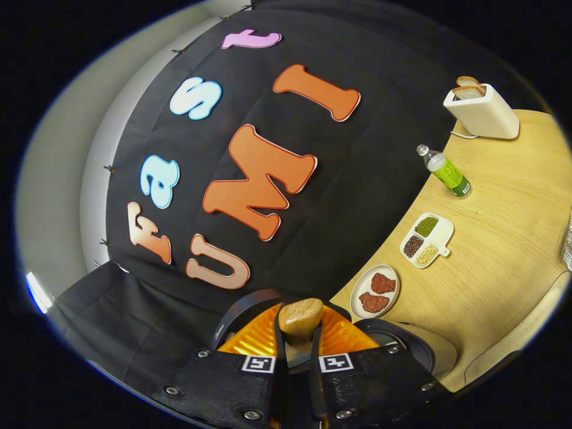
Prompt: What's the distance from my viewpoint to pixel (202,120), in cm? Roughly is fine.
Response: 56 centimetres.

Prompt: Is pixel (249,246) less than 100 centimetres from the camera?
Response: Yes.

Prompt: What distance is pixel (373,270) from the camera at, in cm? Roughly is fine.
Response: 59 centimetres.

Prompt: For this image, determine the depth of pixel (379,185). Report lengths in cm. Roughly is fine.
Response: 59 centimetres.

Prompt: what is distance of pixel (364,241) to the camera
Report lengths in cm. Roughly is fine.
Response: 68 centimetres.

